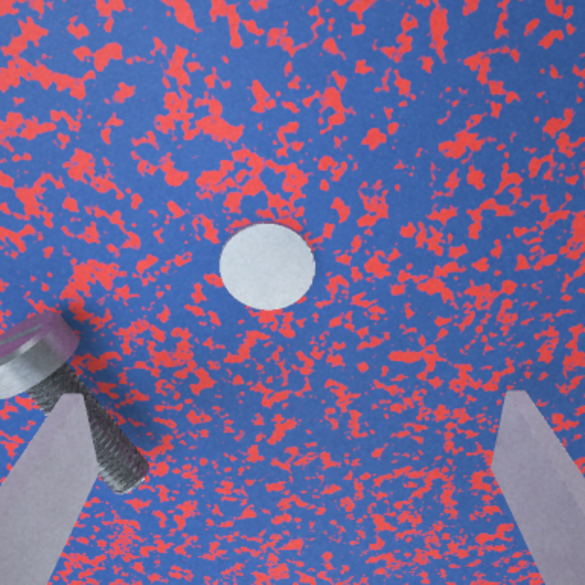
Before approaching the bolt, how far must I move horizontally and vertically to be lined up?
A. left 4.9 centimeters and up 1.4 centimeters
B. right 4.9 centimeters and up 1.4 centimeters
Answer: A.
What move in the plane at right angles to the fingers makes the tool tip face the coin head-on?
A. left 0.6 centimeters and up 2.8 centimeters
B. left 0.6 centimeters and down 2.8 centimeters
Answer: A.
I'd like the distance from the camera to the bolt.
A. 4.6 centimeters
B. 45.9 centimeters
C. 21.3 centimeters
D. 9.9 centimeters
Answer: D.
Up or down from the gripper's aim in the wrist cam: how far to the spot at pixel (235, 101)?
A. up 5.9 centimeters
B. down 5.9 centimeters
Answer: A.
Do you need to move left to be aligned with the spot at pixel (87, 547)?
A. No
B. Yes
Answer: B.
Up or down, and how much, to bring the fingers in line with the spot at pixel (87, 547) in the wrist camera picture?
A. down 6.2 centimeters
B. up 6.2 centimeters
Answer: A.
